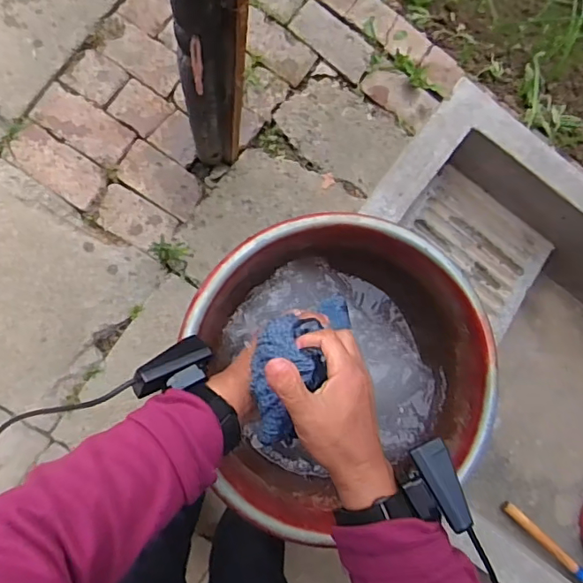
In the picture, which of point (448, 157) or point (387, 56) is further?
point (387, 56)

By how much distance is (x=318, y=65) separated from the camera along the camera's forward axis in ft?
4.53

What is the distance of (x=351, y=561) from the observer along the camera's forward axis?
1.352 ft

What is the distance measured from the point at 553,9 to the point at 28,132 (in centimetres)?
145.3

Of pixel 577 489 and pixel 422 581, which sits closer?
pixel 422 581

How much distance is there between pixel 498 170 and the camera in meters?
0.81

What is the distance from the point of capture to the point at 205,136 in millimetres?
1068

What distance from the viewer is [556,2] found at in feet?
4.77

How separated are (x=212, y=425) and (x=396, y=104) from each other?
1.20 metres

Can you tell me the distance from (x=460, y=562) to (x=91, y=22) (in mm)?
1397

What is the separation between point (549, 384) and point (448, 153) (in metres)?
0.49

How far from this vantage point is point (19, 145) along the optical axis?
1.24m

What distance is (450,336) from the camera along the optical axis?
651 millimetres

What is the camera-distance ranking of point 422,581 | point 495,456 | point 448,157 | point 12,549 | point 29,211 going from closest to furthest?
point 12,549 < point 422,581 < point 448,157 < point 495,456 < point 29,211

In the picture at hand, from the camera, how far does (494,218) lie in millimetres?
839

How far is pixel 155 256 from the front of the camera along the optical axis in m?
1.26

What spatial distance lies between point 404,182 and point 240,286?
0.28m

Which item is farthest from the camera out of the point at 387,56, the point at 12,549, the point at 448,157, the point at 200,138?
the point at 387,56

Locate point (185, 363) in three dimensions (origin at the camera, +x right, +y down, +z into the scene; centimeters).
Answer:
(-9.3, 6.3, 45.0)

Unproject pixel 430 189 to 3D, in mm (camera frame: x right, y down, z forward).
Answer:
(221, -162, 822)

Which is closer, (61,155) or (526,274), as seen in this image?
(526,274)

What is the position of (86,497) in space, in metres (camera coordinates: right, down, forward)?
(-0.135, 0.136, 0.341)

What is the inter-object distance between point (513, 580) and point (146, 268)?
97.8 cm
